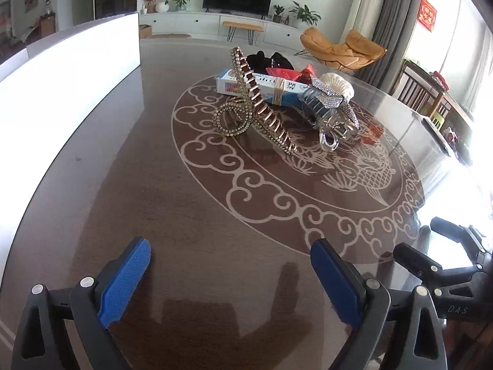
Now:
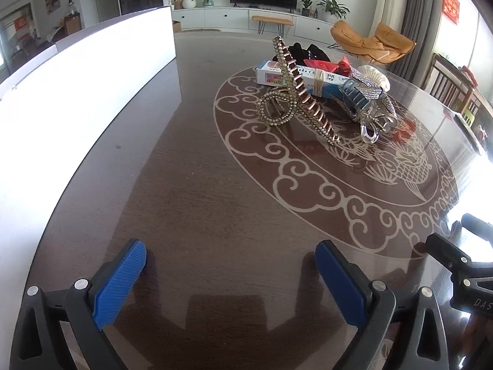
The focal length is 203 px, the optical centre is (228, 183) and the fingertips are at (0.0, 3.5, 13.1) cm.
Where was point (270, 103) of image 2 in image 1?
[227, 113]
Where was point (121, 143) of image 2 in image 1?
[82, 156]
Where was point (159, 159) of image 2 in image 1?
[118, 172]
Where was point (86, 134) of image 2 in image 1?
[51, 143]
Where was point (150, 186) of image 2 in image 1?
[108, 199]
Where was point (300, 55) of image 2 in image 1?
[262, 63]
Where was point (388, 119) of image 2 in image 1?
[348, 127]
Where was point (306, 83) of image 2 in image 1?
[264, 92]
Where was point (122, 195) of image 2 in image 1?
[83, 209]
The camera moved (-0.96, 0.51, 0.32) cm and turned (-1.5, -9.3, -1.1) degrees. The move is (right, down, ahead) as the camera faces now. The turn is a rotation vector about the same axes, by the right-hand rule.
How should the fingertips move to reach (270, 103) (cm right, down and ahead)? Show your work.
Match in image 1: (227, 113)
Lens distortion: small
Without the rotation = (227, 113) rotated by (1.5, 9.3, 1.1) degrees = (262, 106)
Parallax in x = 262 - 270 = -8 px, too small to triangulate
Estimated depth ≈ 18.8 cm
Right of the camera ≈ 4.1 cm
Down from the camera ≈ -7.9 cm
Offset = (right, down, depth) - fingertips = (4.1, -7.9, 18.8) - (0.0, 3.5, 13.1) = (4.1, -11.4, 5.7) cm
Between the fingers? no
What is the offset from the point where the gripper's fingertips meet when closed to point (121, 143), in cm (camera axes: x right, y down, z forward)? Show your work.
Match in image 1: (82, 156)
Lens distortion: too large to triangulate
Estimated depth ≈ 17.3 cm
Right of the camera ≈ -10.2 cm
Down from the camera ≈ -3.8 cm
Offset = (right, down, depth) - fingertips = (-10.2, -3.8, 17.3) - (0.0, 3.5, 13.1) = (-10.2, -7.3, 4.2) cm
Between the fingers? no
